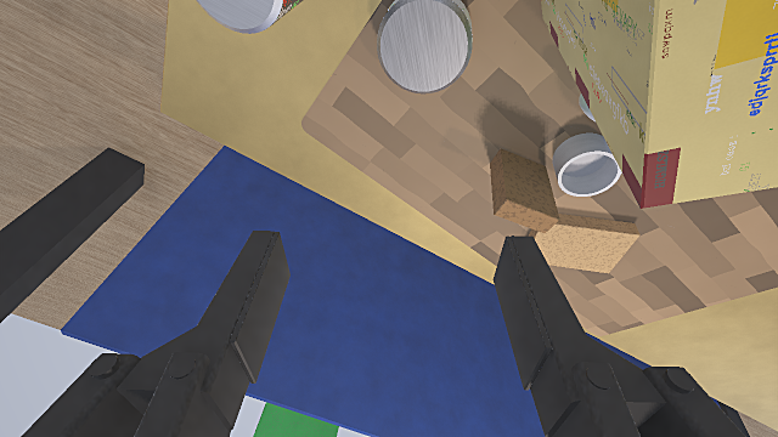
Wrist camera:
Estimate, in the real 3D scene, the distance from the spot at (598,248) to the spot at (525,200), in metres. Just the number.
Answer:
0.19
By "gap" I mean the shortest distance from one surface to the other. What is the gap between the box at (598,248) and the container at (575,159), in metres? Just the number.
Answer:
0.06
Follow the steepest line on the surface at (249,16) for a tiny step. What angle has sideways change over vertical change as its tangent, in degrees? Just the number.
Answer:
90
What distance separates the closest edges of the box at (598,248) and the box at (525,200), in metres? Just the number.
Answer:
0.05
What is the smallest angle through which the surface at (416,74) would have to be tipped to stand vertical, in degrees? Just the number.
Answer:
90
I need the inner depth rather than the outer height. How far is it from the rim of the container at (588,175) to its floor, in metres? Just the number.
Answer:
0.03
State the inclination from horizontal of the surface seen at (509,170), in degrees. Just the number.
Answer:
90
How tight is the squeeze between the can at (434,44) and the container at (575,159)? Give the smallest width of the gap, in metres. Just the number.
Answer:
0.15
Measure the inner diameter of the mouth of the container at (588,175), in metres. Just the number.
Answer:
0.05
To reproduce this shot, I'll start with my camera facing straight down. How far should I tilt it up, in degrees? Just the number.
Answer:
46
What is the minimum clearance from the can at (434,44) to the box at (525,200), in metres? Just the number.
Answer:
0.11
